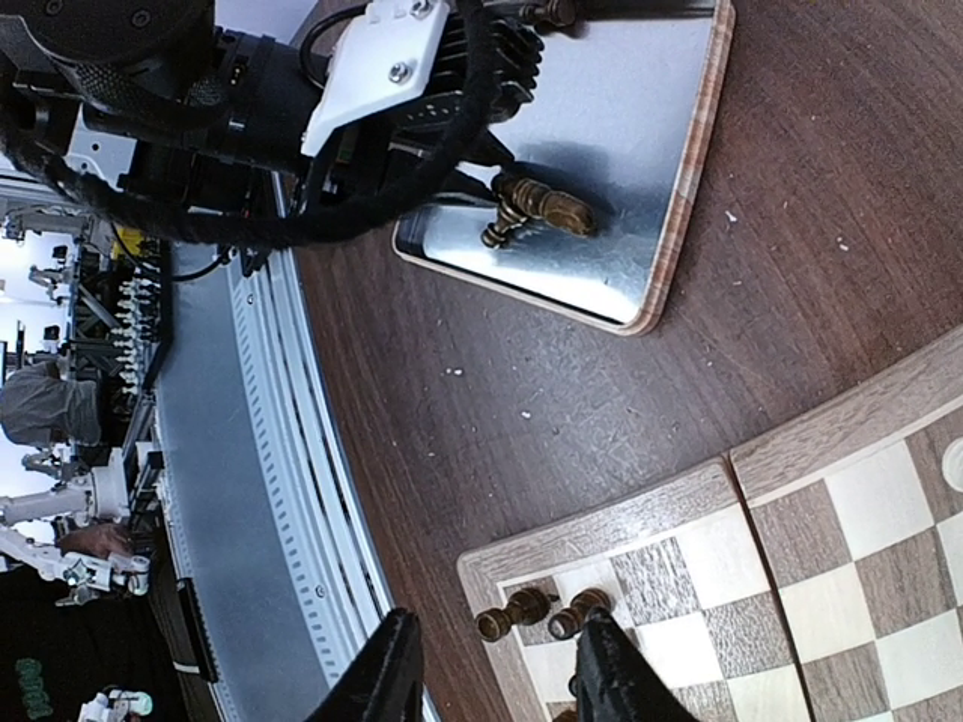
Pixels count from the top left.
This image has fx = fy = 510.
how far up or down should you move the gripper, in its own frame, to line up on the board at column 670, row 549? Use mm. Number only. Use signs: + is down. 46
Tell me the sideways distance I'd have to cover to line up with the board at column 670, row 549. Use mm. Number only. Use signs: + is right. 64
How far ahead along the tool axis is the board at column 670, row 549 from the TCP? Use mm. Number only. 65
